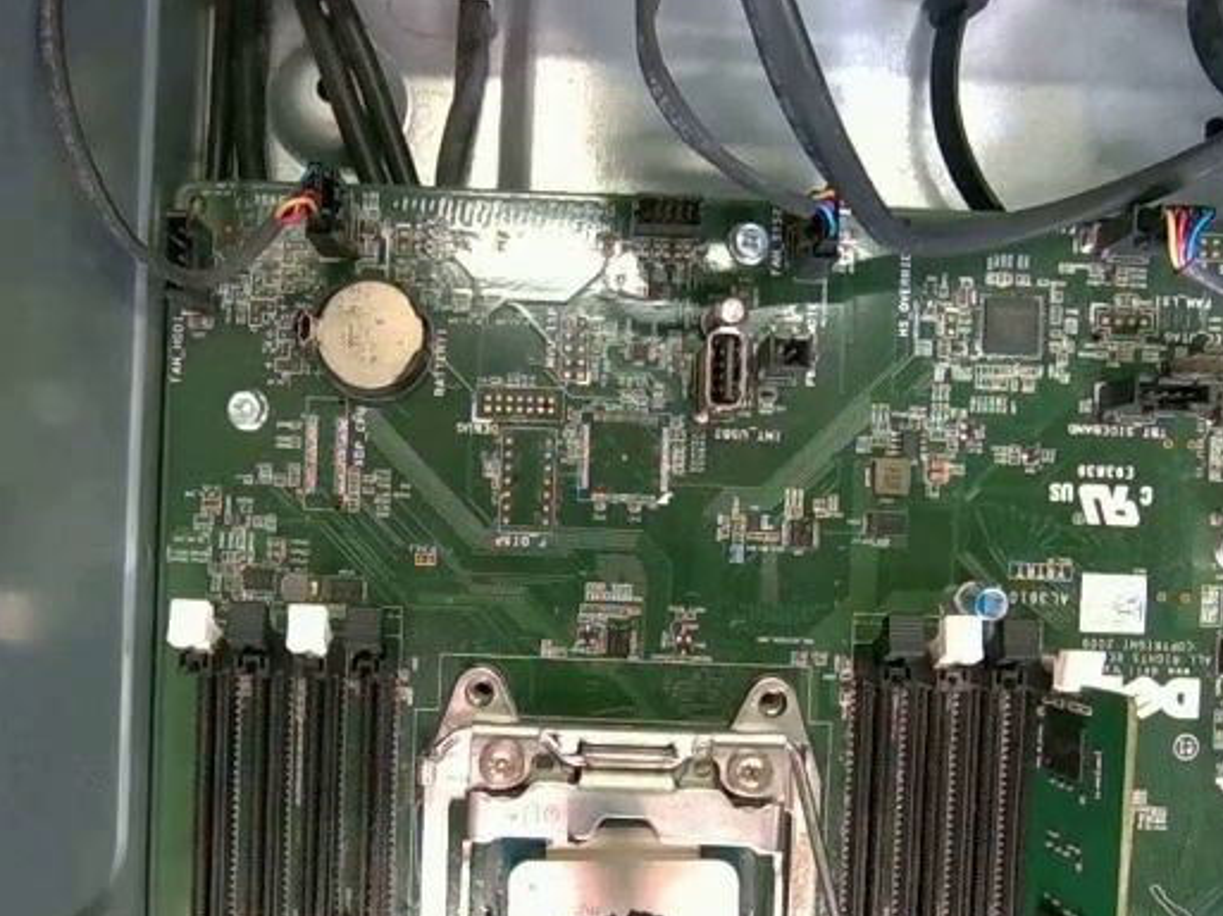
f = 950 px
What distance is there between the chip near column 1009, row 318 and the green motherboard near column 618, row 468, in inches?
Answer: roughly 3.2in
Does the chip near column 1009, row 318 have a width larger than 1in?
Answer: no
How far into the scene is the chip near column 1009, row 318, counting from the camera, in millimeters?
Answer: roughly 182mm
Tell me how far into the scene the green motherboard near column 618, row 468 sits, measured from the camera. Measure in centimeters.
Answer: roughly 18.1cm
